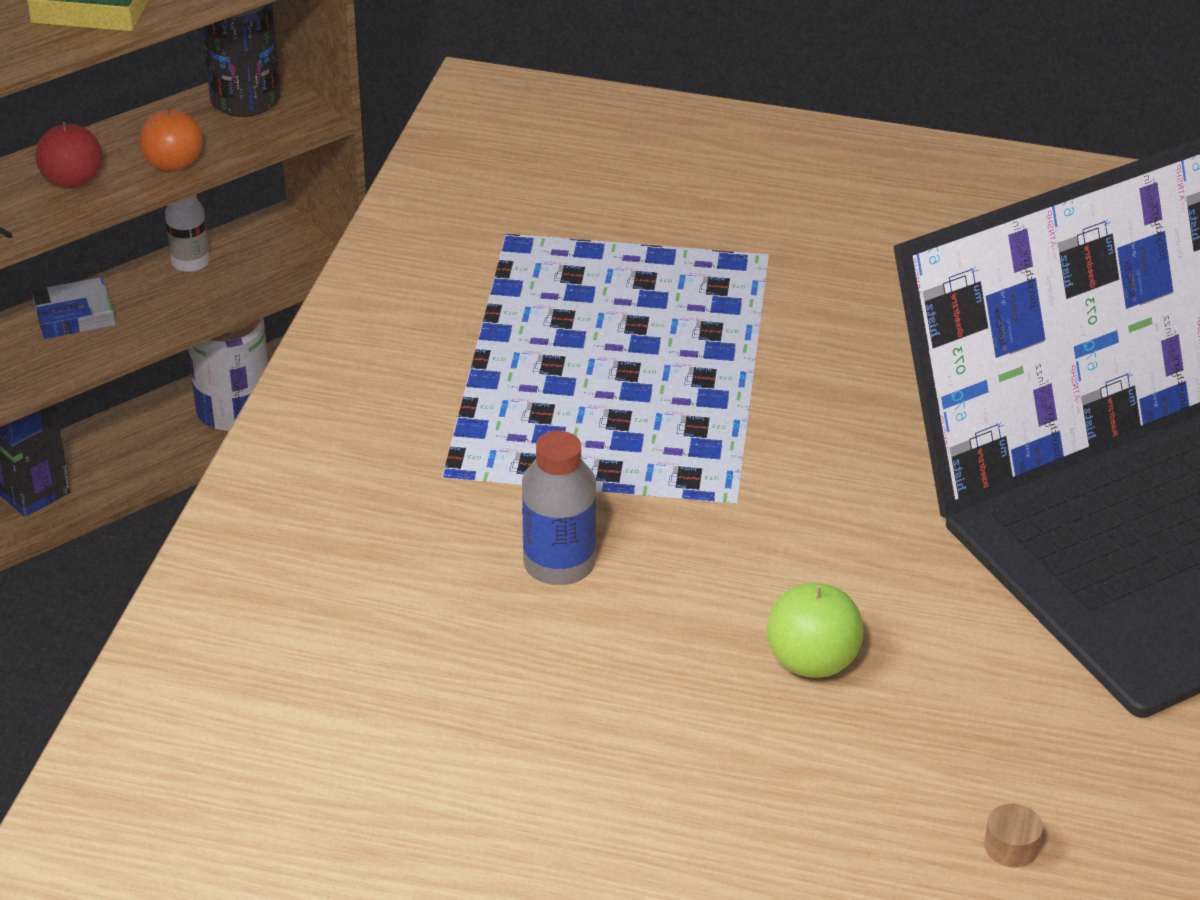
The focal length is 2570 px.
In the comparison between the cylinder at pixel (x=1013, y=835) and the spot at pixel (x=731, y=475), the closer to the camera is the cylinder at pixel (x=1013, y=835).
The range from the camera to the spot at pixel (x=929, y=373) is 5.7 feet.
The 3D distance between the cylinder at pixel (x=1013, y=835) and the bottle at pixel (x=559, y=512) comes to 1.2 feet.
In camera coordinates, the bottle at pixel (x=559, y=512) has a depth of 5.6 feet.
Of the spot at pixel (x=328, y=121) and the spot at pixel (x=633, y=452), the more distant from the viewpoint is the spot at pixel (x=328, y=121).
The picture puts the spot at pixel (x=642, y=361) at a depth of 6.3 feet.
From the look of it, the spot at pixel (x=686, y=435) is 6.1 feet from the camera.
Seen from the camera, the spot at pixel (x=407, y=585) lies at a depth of 5.7 feet.
